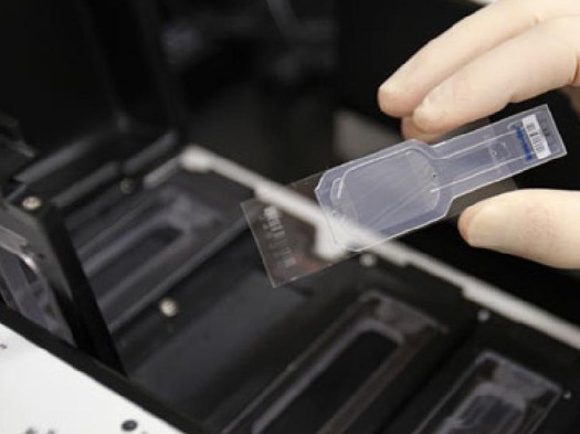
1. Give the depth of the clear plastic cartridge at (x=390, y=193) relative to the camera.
33.8 cm.
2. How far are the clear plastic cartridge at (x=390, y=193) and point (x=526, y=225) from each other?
3.6 cm.
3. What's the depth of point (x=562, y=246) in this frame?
34.1 cm.
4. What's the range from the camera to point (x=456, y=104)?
34.9 cm.
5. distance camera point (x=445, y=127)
35.2 cm.
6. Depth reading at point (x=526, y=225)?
33.6 cm.
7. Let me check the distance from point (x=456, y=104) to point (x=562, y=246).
4.7 cm.
